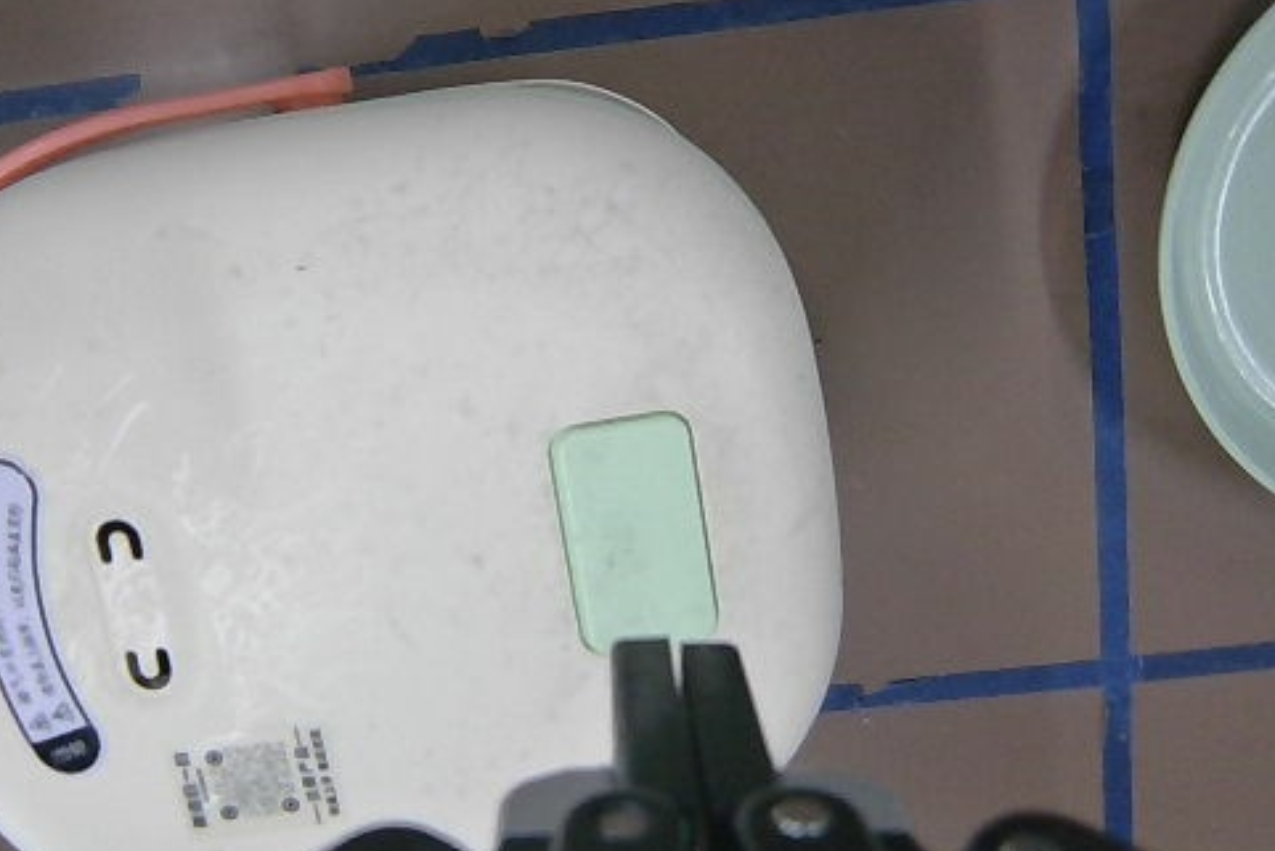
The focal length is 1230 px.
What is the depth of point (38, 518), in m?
0.228
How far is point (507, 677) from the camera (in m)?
0.231
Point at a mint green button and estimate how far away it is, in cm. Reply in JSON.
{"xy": [624, 473], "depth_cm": 22.2}
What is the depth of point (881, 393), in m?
0.410
